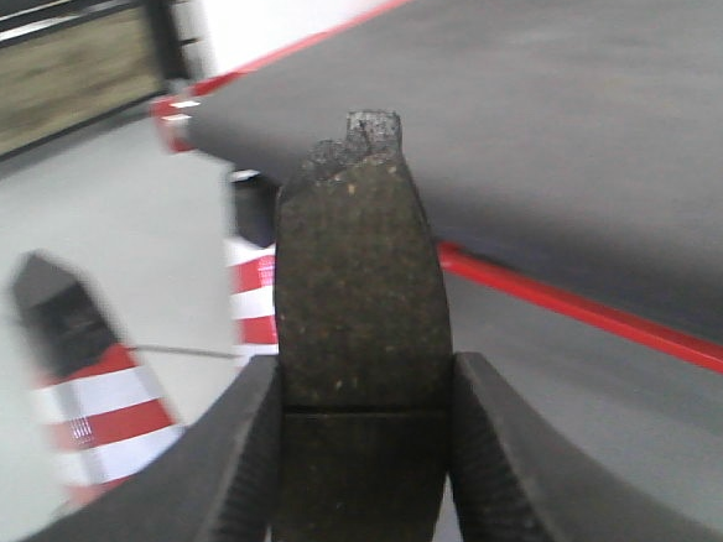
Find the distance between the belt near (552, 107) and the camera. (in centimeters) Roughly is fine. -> about 83 centimeters
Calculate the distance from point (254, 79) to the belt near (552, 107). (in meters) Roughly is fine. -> about 0.52 meters
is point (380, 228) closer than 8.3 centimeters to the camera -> no
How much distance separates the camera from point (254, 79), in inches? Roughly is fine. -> about 42 inches
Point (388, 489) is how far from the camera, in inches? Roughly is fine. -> about 5 inches
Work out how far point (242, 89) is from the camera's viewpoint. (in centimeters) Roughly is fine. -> about 104 centimeters
